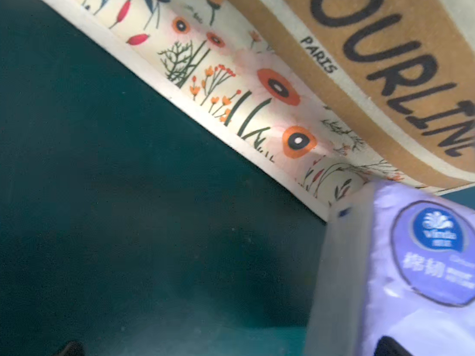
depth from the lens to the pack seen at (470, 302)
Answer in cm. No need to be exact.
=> About 12 centimetres from the camera.
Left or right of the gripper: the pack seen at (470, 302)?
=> Right for the pack seen at (470, 302).
